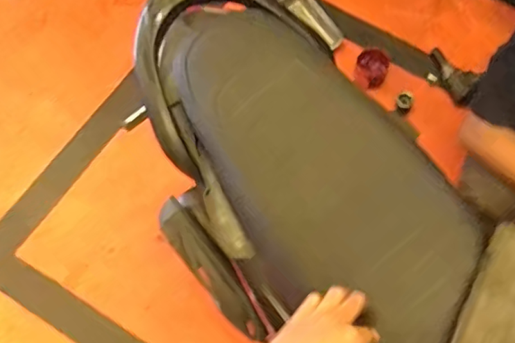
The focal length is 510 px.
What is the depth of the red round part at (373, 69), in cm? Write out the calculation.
Edge pixels: (371, 48), (371, 90)
True size ≈ 13.2 cm
Size in the image = 90 - 48 = 42 px
Distance = focal length · true size / size in the image = 510 · 13.2 / 42 = 160.3 cm
